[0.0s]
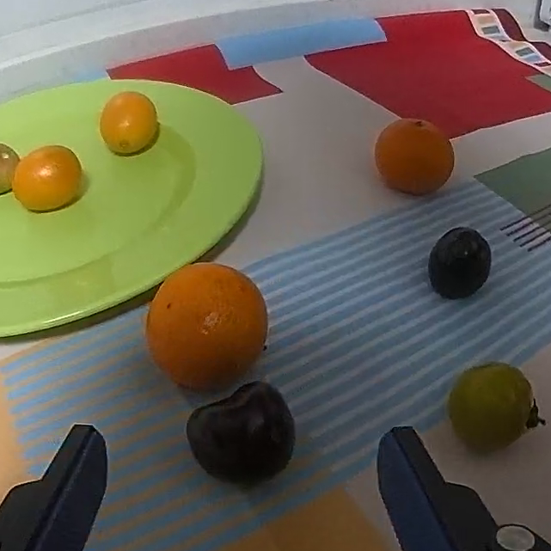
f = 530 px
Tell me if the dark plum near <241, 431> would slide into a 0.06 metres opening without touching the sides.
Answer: yes
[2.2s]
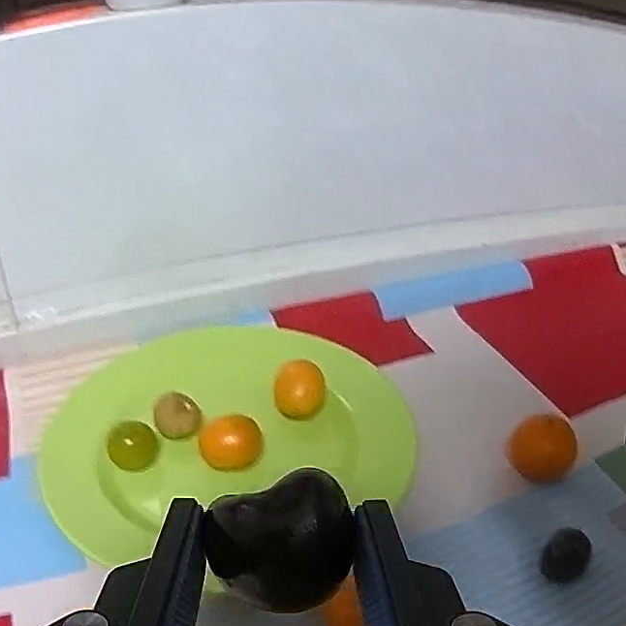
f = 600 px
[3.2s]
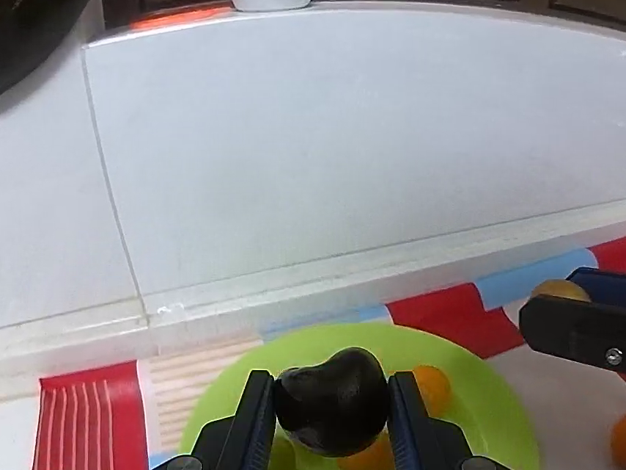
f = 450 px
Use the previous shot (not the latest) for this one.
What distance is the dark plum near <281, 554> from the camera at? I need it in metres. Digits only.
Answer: 0.107
